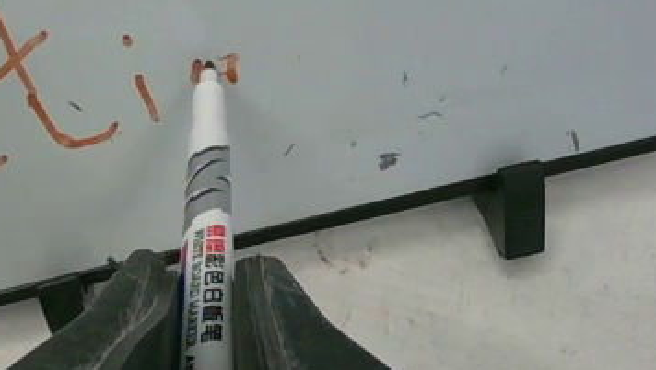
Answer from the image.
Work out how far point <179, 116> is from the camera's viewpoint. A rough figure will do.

9 inches

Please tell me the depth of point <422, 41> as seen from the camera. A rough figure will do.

9 inches

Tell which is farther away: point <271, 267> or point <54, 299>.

Point <54, 299>

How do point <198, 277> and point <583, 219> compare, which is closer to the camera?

Point <198, 277>

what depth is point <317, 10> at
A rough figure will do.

8 inches

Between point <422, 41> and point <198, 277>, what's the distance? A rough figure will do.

4 inches

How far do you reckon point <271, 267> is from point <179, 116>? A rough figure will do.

4 inches

